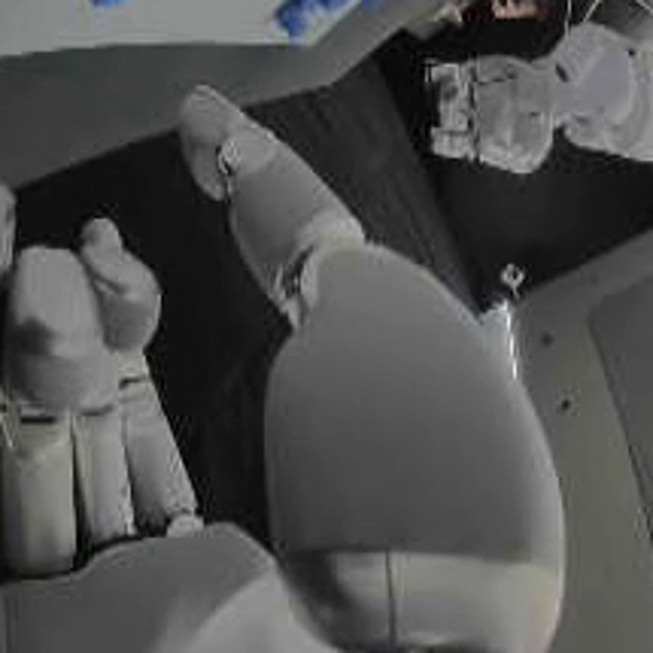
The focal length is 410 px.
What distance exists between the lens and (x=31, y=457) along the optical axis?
0.07 metres

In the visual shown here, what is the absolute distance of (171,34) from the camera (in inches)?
7.74

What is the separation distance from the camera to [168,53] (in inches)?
9.00

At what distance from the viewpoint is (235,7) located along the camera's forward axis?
0.725 feet

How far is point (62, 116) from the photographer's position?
0.20 metres

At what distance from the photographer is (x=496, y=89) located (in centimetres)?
41.6
